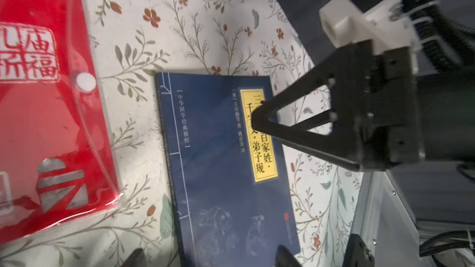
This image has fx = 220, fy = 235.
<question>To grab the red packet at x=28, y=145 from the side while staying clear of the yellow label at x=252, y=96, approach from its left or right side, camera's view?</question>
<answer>left</answer>
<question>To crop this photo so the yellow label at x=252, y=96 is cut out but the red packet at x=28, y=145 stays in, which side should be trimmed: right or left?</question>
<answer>right</answer>
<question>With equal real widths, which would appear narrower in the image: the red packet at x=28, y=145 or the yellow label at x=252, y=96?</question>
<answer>the yellow label</answer>
